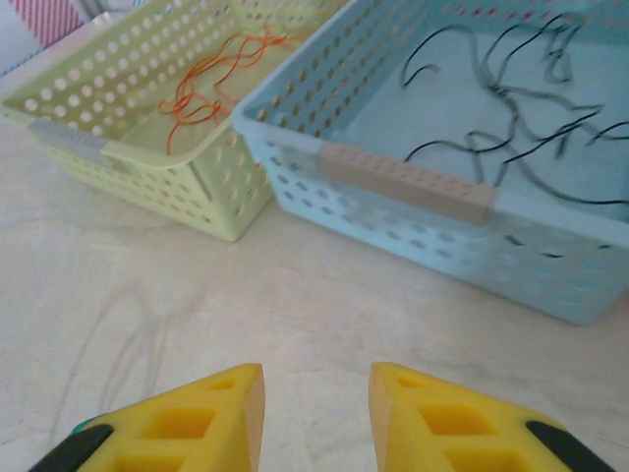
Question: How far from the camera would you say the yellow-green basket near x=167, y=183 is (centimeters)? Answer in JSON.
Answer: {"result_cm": 23.7}

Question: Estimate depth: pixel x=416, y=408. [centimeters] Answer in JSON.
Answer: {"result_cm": 6.8}

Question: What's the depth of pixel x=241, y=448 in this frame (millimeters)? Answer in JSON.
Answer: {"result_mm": 70}

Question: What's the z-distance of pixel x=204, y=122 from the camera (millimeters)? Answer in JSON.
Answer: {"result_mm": 360}

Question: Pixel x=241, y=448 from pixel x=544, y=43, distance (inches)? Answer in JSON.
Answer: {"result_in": 15.8}

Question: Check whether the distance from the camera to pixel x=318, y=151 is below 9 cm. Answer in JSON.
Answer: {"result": false}

